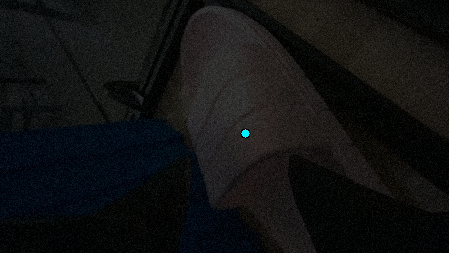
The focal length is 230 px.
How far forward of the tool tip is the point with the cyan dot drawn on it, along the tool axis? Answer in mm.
Still 13 mm.
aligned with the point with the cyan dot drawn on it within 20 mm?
yes
